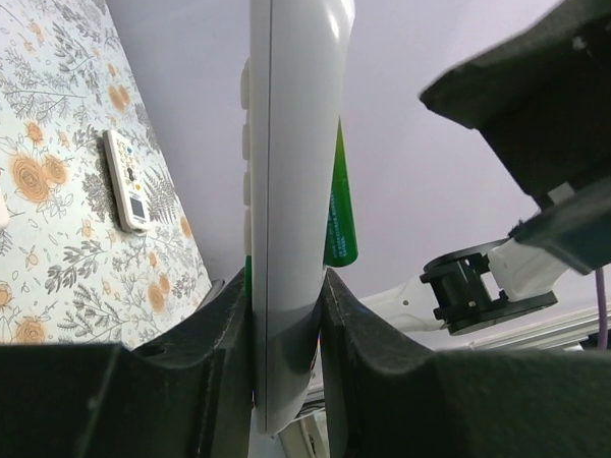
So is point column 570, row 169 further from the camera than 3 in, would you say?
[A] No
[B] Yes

B

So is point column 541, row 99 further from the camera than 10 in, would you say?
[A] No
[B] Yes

A

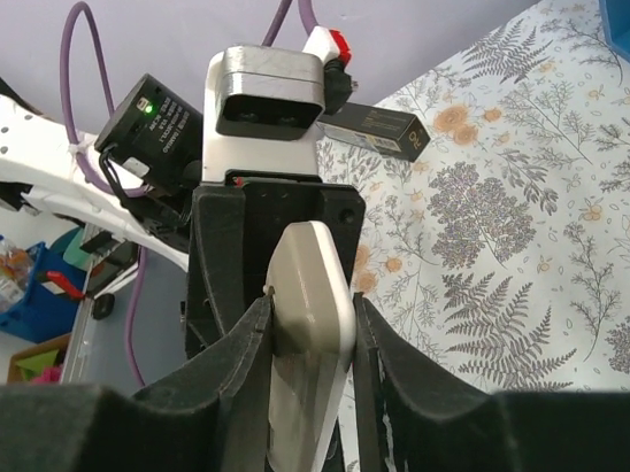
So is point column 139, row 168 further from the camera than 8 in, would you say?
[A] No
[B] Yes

B

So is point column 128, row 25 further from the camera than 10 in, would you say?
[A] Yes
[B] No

A

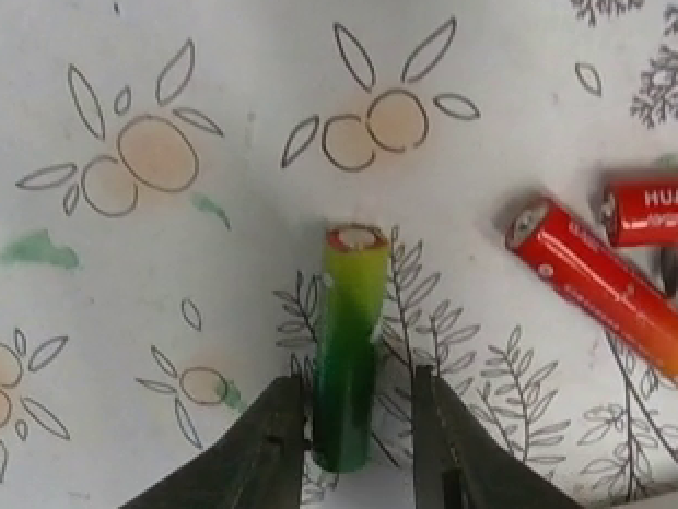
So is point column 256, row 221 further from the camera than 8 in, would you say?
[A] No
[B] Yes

A

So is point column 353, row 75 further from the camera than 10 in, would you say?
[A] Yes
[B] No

B

